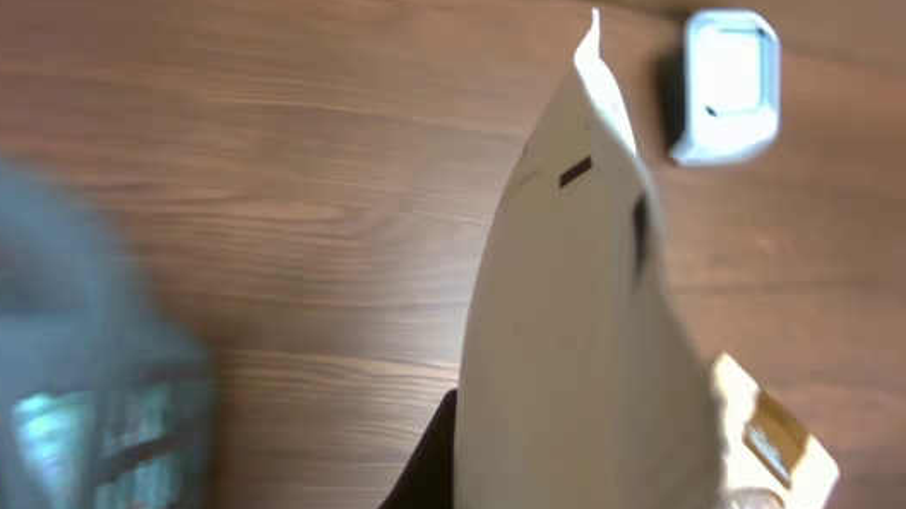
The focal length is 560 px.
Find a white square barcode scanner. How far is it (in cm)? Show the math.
Position in the image: (733, 47)
Edges: (721, 163), (740, 10)
Size in the image = √((740 - 721)² + (163 - 10)²) = 154 px
Actual size ≈ 14.7 cm
Depth = focal length × actual size / size in the image = 560 × 14.7 / 154 = 53.5 cm
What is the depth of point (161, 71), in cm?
46.8
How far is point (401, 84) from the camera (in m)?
0.519
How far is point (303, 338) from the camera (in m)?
0.448
